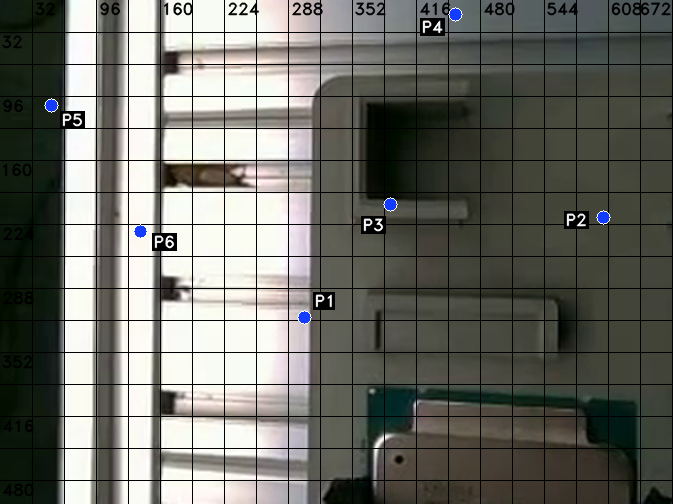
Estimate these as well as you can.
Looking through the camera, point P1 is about 29.5 centimeters away.
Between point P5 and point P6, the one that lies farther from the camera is point P5.
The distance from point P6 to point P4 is 12.7 centimeters.
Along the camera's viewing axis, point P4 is 28.9 centimeters out.
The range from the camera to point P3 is 25.4 centimeters.
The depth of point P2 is 28.1 centimeters.
